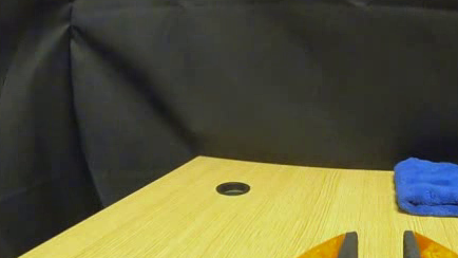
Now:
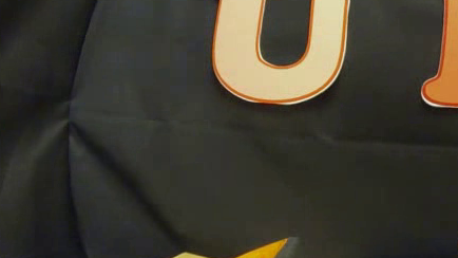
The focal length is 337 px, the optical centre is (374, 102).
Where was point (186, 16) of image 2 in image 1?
out of view
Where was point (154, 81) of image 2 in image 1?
out of view
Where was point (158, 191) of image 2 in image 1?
[171, 86]
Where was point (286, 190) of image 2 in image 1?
[315, 69]
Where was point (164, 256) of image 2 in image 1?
[175, 163]
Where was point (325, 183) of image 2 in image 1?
[359, 57]
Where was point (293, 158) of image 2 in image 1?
[324, 31]
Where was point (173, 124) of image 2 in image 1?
[187, 8]
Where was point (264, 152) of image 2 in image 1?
[291, 28]
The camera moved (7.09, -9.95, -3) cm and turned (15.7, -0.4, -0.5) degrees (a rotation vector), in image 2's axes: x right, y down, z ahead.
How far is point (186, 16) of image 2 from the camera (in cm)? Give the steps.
Match in image 1: out of view, so can't triangulate
Estimated depth ≈ 63.4 cm
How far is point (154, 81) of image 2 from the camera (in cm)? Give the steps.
Match in image 1: out of view, so can't triangulate
Estimated depth ≈ 62.1 cm
